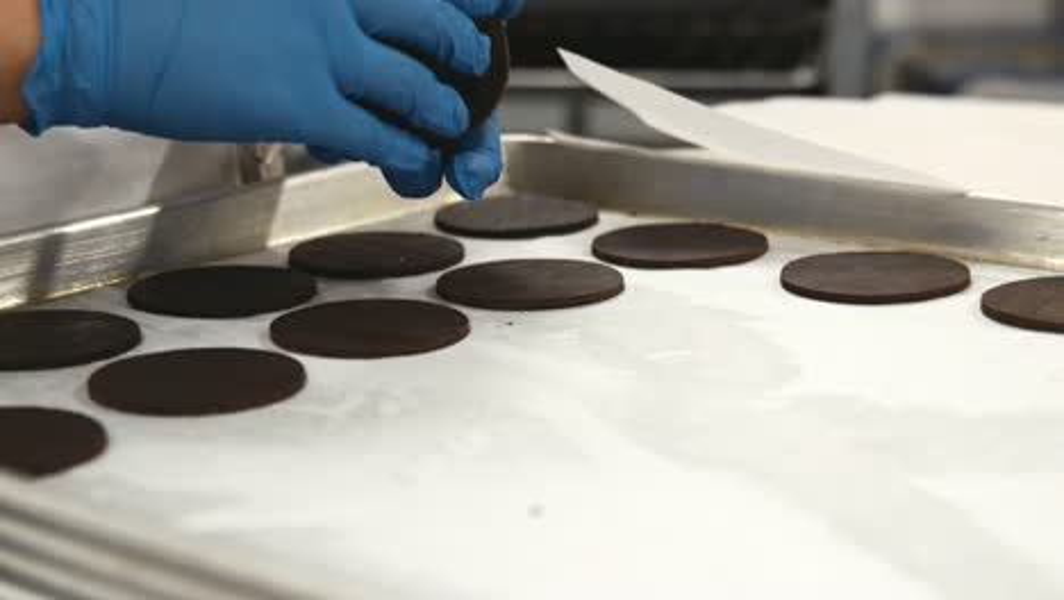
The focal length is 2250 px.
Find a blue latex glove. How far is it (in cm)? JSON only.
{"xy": [455, 167], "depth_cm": 87.7}
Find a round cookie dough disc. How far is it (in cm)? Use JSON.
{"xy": [196, 382], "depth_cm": 74.5}
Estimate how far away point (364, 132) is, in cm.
82.9
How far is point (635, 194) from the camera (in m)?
0.99
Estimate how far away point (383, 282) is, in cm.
87.9
